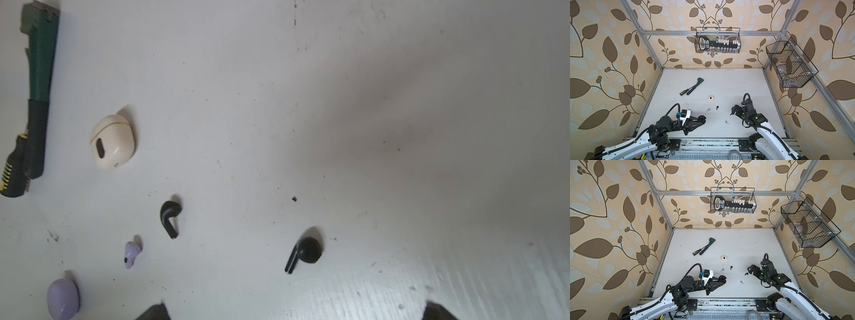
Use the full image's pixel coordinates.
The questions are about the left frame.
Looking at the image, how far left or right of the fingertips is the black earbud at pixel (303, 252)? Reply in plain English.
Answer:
7mm to the right to line up with the black earbud at pixel (303, 252).
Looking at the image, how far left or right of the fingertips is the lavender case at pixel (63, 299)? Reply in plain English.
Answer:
281mm to the left to line up with the lavender case at pixel (63, 299).
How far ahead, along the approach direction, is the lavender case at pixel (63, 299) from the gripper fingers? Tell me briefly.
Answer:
Approximately 157mm.
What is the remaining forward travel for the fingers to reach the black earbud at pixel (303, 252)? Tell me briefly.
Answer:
About 65mm.
